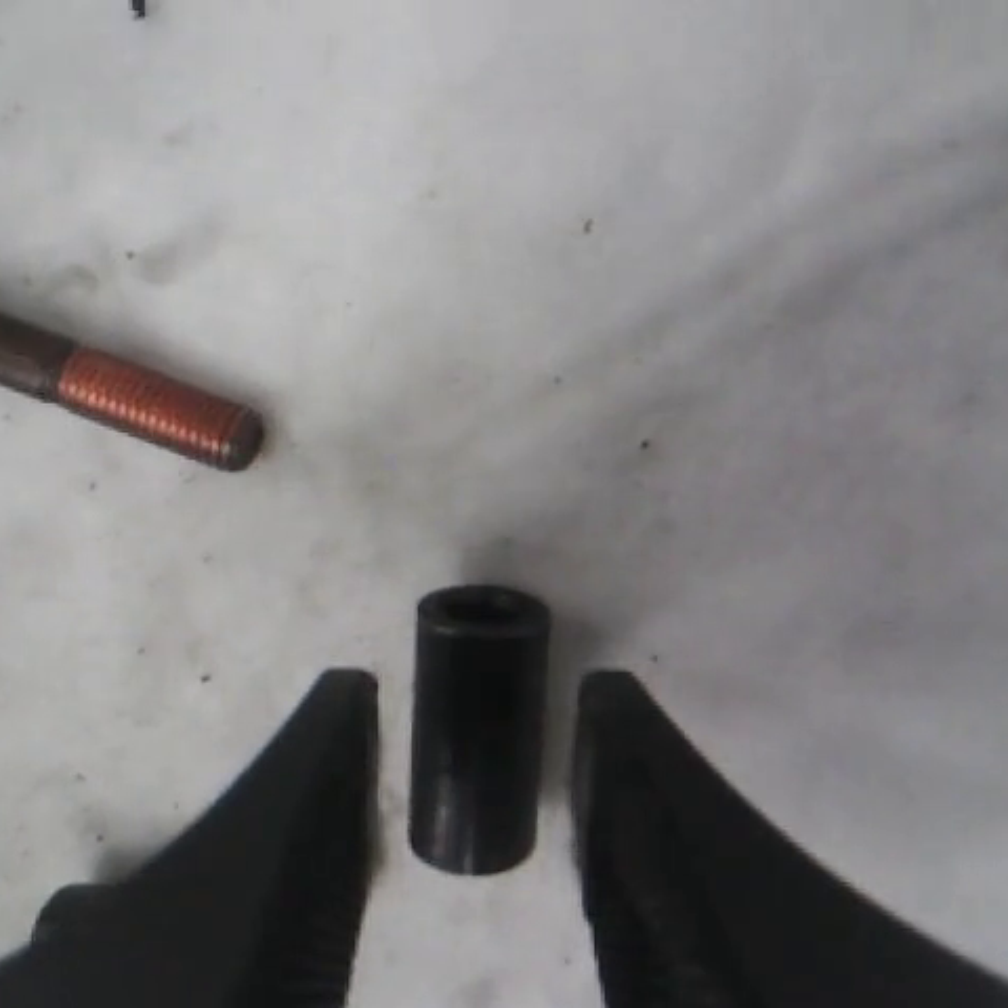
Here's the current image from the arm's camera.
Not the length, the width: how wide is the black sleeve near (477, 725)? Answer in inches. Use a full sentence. The black sleeve near (477, 725) is approximately 0.7 in in width.
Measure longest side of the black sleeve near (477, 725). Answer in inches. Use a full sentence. The length of the black sleeve near (477, 725) is about 1.5 in.
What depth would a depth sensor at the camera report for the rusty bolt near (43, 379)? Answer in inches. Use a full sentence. Seen from the camera, the rusty bolt near (43, 379) lies at a depth of 5.7 in.
